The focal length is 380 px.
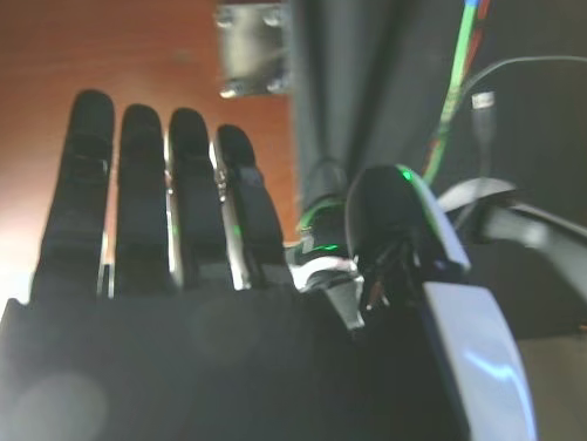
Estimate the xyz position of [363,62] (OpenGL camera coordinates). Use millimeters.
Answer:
(117, 264, -647)

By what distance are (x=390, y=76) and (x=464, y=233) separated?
0.308 m

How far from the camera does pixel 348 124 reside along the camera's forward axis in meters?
0.710

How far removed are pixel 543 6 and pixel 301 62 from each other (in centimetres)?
42.3

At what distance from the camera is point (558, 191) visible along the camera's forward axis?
0.873 meters

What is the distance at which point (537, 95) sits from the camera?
73.9cm

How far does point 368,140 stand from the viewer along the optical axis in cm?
73.6

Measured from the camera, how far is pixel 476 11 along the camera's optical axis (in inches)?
13.70

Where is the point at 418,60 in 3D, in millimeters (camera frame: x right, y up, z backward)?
(214, 273, -661)

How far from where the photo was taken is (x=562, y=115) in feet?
2.521

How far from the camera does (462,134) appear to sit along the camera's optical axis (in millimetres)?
740

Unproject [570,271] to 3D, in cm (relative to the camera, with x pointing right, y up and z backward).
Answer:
(32.5, -5.9, -43.8)

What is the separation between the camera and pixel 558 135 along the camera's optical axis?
31.20 inches

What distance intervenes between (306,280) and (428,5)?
1.681ft

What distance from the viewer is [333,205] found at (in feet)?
1.334
